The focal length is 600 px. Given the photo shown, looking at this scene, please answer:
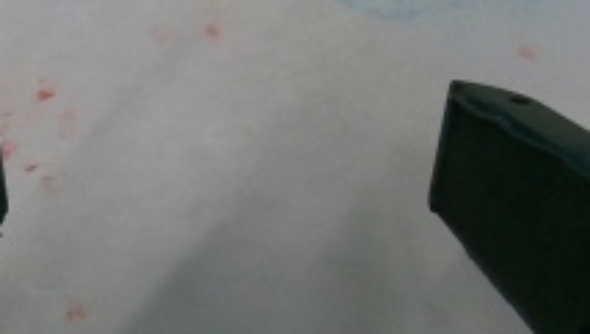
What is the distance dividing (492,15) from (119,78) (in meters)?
0.088

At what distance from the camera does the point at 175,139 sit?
13.5cm

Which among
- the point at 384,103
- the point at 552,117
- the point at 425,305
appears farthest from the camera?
the point at 384,103

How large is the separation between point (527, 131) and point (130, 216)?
0.080 meters

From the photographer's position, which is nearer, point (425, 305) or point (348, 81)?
point (425, 305)

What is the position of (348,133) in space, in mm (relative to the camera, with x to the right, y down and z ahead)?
(11, -7, 132)

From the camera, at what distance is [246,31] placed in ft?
0.485

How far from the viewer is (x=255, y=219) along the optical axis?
0.125 metres

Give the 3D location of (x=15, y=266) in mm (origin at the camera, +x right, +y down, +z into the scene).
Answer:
(-61, 22, 124)

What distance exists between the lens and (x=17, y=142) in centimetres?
13.9

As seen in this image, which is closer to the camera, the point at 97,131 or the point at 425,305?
the point at 425,305

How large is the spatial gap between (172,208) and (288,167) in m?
0.026

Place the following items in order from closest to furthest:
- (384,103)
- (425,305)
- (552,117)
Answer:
(552,117)
(425,305)
(384,103)

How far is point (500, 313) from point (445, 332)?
0.40 inches

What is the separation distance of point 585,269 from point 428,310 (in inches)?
1.59

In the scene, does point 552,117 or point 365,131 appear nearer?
point 552,117

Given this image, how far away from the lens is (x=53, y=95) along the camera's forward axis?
14.4 centimetres

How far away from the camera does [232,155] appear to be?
132 mm

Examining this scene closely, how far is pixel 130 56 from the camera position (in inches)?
5.81

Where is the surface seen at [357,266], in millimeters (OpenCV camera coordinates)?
(11, 19, 119)

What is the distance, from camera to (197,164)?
0.132m

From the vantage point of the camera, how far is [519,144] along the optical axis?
85 mm

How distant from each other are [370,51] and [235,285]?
0.203 feet
